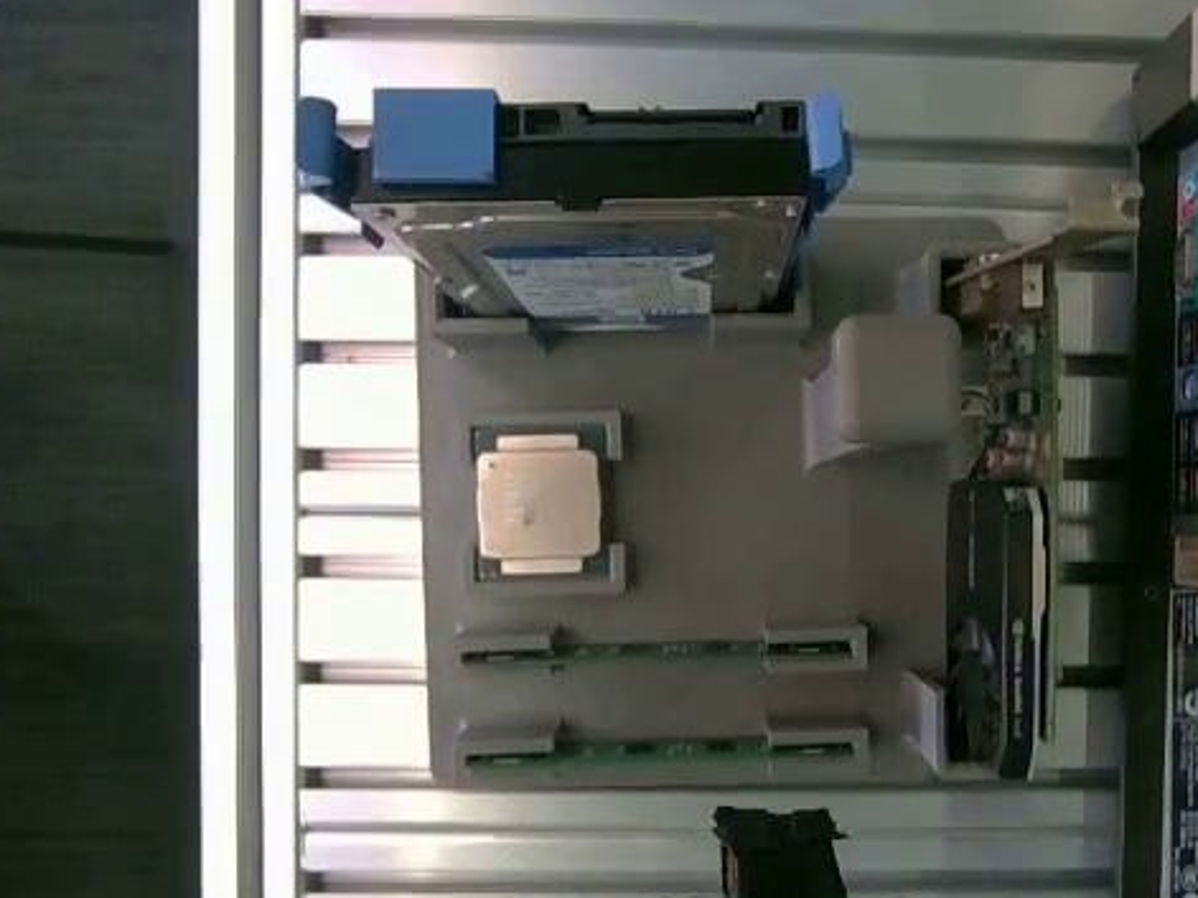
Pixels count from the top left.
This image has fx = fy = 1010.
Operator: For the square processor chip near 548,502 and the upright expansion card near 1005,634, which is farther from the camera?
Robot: The square processor chip.
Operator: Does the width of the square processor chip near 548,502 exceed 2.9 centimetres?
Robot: Yes.
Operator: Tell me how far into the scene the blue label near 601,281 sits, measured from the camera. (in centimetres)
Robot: 28.7 centimetres.
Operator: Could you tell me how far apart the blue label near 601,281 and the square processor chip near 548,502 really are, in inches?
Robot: 3.7 inches.
